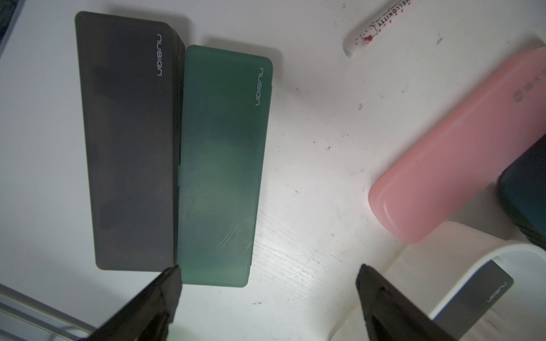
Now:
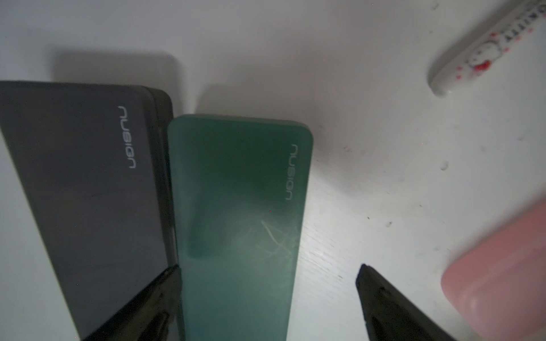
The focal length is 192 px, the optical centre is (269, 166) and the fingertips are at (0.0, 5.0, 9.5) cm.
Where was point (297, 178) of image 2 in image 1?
[262, 91]
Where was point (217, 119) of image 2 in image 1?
[216, 48]
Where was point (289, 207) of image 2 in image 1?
[257, 110]
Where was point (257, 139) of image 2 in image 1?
[239, 62]
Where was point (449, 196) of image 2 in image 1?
[365, 129]
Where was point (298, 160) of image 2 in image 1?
[263, 78]
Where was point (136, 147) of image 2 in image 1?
[164, 61]
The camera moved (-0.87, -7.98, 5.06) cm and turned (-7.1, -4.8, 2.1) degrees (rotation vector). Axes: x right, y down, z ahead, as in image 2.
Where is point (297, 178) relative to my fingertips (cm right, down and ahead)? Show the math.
Match in image 1: (262, 91)
Lens distortion: small
Corrected for the turn = (262, 91) rotated by (7.1, 4.8, -2.1) degrees = (275, 62)
Shift in y = 62 - 178 = -116 px
Pixels from centre = 62 - 166 = -104 px
Depth = (focal length · move down - pixels from centre · move ahead) / shift = (192 · (-7.98) - (-104) · 5.06) / (-116) = (-1532.16 - (-526.24)) / (-116) = -1005.92 / (-116) = 8.7 cm
Right of the camera = (x - centre x) · depth / focal length = (297 - 269) · 8.7 / 192 = 1.3 cm
Down from the camera = (y - centre y) · depth / focal length = (178 - 166) · 8.7 / 192 = 0.5 cm
Offset = (right, down, depth) - fingertips = (1.3, 0.5, 8.7) - (0.0, 5.0, 9.5) = (1.3, -4.5, -0.8) cm
Would the fingertips close on that exact spot? no
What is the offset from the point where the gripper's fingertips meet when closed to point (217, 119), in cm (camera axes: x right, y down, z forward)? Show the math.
Match in image 1: (216, 48)
Lens distortion: small, but non-square pixels can throw off triangulation
Estimated depth ≈ 8.6 cm
Right of the camera = (x - centre x) · depth / focal length = (217 - 269) · 8.6 / 192 = -2.3 cm
Down from the camera = (y - centre y) · depth / focal length = (119 - 166) · 8.6 / 192 = -2.1 cm
Offset = (right, down, depth) - fingertips = (-2.3, -2.1, 8.6) - (0.0, 5.0, 9.5) = (-2.3, -7.1, -0.9) cm
Would the fingertips close on that exact spot? no
